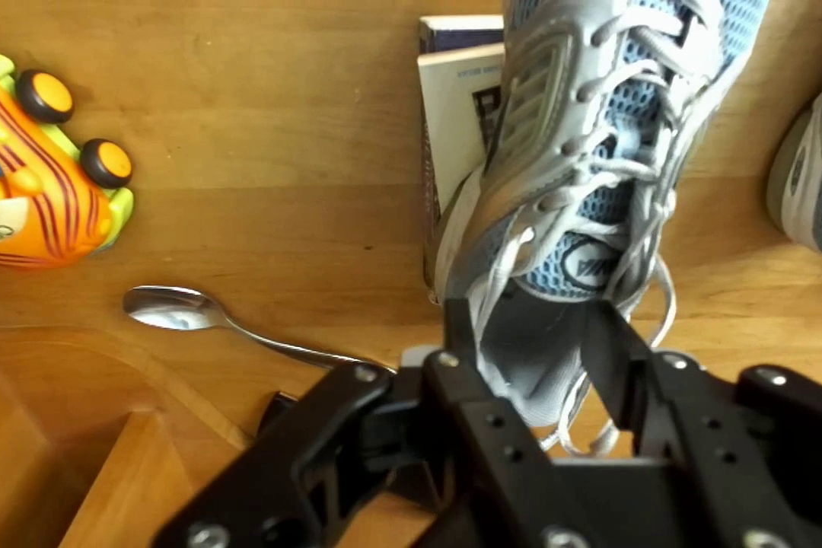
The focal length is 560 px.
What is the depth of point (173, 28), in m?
0.291
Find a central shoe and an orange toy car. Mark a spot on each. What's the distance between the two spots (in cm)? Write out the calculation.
Central shoe: pixel (623, 67), depth ≈ 16.7 cm
Orange toy car: pixel (35, 200), depth ≈ 28.6 cm
Offset in the image plane ≈ 26.0 cm
Depth offset = 28.6 - 16.7 = 11.9 cm
Distance = √(offset in the image plane² + depth offset²) = √(26.0² + 11.9²) = 28.6 cm
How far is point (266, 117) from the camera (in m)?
0.319
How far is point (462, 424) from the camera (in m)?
0.096
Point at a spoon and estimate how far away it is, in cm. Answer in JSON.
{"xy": [167, 307], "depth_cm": 37.7}
